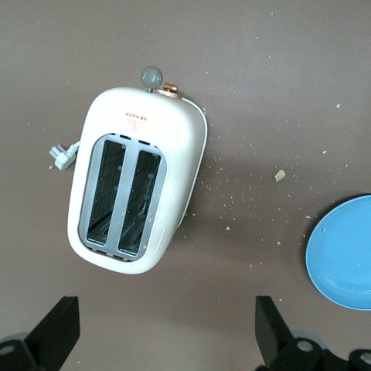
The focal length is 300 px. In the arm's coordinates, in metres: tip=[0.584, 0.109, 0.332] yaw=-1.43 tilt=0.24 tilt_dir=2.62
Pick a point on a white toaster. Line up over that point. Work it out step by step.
White toaster: at (135, 190)
Going straight down, the gripper lands at: (212, 169)
Offset right in the image ≈ -0.082 m
Offset up in the image ≈ 0.006 m (measured in the arm's xy plane; from this camera angle, the point appears below the landing spot)
Image right, in the arm's axes = (cos(yaw), sin(yaw)) = (cos(-1.43), sin(-1.43)) = (0.140, -0.990)
Image up, in the arm's axes = (-sin(yaw), cos(yaw)) = (0.990, 0.140)
Move = offset right * image right + offset up * image up = -0.082 * (0.140, -0.990) + 0.006 * (0.990, 0.140) = (-0.006, 0.082) m
Goal = tip + move = (0.584, 0.109) + (-0.006, 0.082) = (0.578, 0.191) m
Length of the move = sqrt((-0.006)^2 + 0.082^2) = 0.082 m
Already lined up (within 0.02 m)? 0.082 >= 0.02, so no
